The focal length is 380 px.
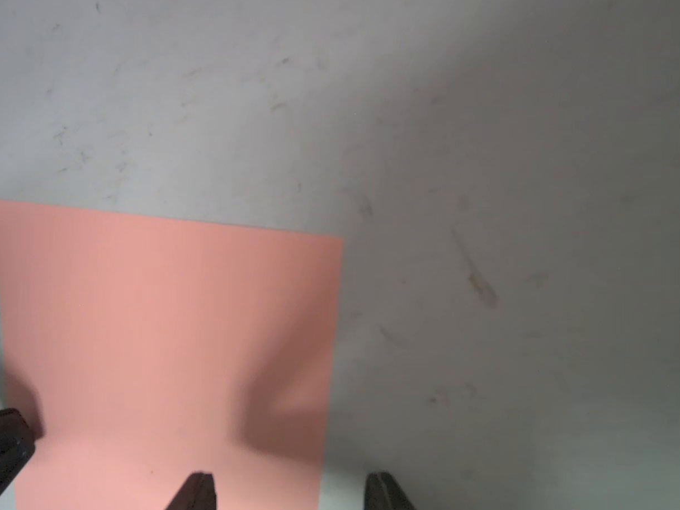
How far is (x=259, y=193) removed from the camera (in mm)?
95

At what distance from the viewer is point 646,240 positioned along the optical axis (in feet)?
0.27

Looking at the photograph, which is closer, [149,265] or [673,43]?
[673,43]

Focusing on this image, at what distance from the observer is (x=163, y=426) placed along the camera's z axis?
108 millimetres

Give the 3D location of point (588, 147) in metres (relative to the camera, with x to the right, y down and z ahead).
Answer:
(0.048, -0.019, 0.083)

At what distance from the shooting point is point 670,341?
8.4 centimetres

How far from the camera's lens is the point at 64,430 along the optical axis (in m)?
0.12

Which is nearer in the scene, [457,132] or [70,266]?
[457,132]

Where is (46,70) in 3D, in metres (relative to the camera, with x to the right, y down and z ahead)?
(-0.085, -0.050, 0.100)

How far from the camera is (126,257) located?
0.10 metres

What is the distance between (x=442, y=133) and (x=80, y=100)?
97 millimetres

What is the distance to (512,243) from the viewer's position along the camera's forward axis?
0.09 meters

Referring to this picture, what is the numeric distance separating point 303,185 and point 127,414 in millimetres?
89

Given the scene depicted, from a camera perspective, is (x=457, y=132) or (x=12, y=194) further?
(x=12, y=194)

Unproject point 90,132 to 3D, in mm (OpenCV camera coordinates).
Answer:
(-71, -32, 100)

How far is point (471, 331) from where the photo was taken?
9.0 centimetres

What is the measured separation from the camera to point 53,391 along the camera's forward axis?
115 millimetres

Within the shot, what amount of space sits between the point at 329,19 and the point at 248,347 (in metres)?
0.08

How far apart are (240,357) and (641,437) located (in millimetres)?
92

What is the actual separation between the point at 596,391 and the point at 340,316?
56 mm
